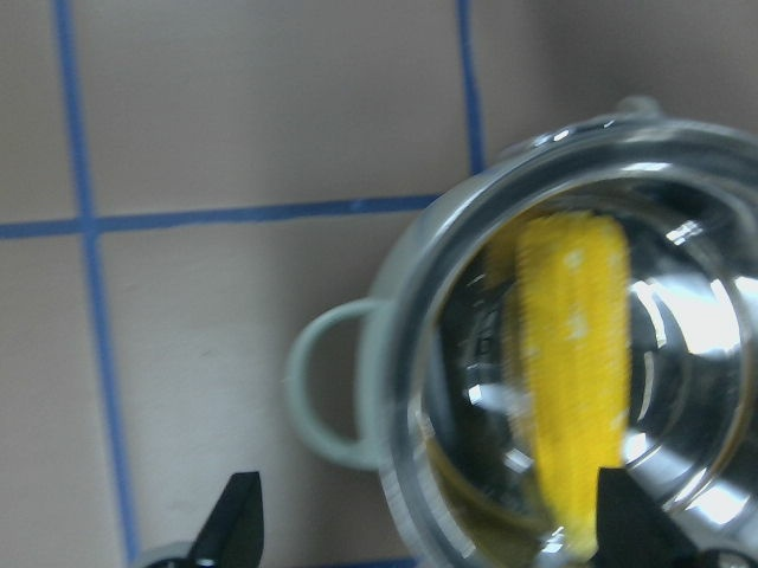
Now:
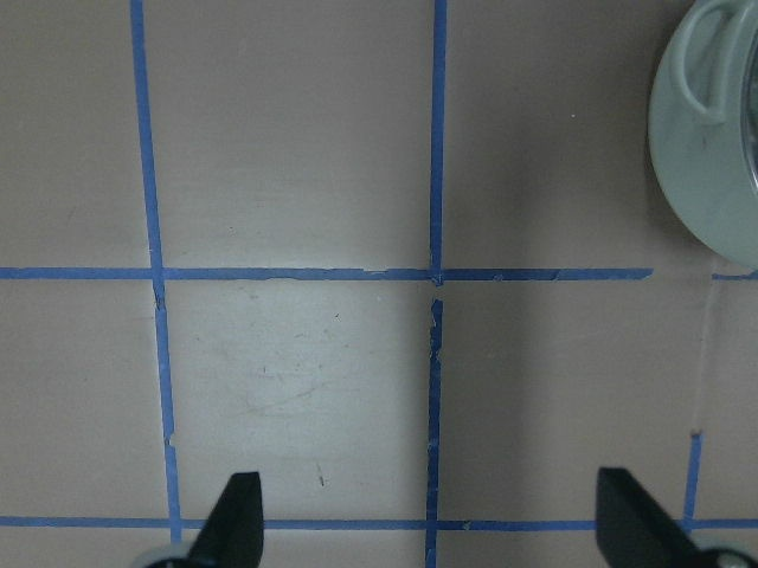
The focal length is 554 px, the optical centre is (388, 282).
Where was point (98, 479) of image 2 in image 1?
out of view
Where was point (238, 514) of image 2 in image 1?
on the gripper
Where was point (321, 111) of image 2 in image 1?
out of view
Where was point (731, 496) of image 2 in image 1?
out of view
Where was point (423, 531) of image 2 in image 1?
out of view
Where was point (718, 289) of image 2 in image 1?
out of view
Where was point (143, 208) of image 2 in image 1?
out of view
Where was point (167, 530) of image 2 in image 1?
out of view
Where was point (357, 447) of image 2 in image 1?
out of view
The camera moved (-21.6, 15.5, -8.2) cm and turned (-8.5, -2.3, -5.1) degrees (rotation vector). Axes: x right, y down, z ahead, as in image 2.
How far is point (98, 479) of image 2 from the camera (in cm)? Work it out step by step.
Same point in image 1: out of view, so can't triangulate
Depth ≈ 49.6 cm
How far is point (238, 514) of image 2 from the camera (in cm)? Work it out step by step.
Same point in image 1: it moves with the camera, so can't triangulate
Depth ≈ 12.1 cm
